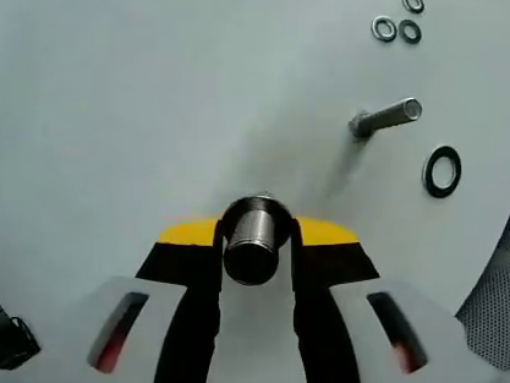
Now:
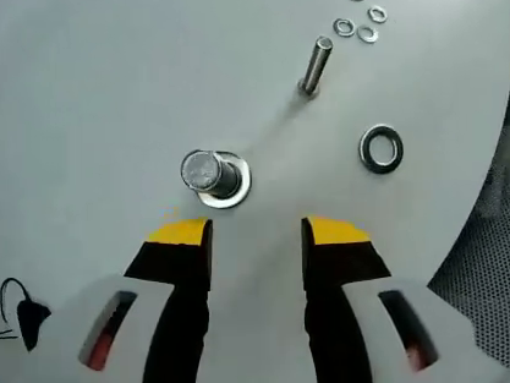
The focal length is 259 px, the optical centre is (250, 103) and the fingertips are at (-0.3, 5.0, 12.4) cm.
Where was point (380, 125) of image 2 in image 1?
[441, 146]
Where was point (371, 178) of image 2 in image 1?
[435, 203]
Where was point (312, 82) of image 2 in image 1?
[371, 129]
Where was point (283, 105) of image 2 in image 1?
[338, 156]
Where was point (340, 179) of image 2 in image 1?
[407, 210]
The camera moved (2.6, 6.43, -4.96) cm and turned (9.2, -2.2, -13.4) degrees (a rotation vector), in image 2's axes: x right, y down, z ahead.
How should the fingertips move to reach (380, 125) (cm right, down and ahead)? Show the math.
Match in image 1: (441, 146)
Lens distortion: too large to triangulate
Depth by eye ≈ 18.2 cm
Right of the camera ≈ 10.0 cm
Down from the camera ≈ 1.7 cm
Offset = (right, down, depth) − fingertips = (10.0, 1.7, 18.2) − (-0.3, 5.0, 12.4) = (10.3, -3.3, 5.8) cm
Would the fingertips close on that exact spot? no
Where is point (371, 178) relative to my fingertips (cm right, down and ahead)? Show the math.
Match in image 1: (435, 203)
Lens distortion: too large to triangulate
Depth by eye ≈ 17.0 cm
Right of the camera ≈ 8.9 cm
Down from the camera ≈ 5.5 cm
Offset = (right, down, depth) − fingertips = (8.9, 5.5, 17.0) − (-0.3, 5.0, 12.4) = (9.2, 0.5, 4.6) cm
Would the fingertips close on that exact spot? no
